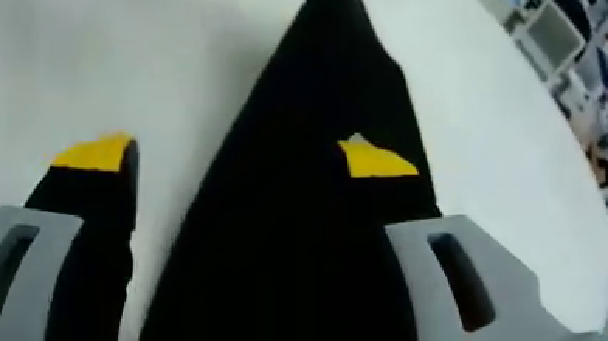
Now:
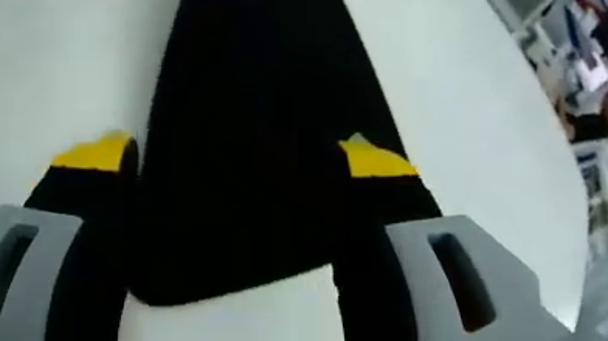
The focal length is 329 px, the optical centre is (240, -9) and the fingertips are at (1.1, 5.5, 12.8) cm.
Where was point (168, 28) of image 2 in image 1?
[232, 119]
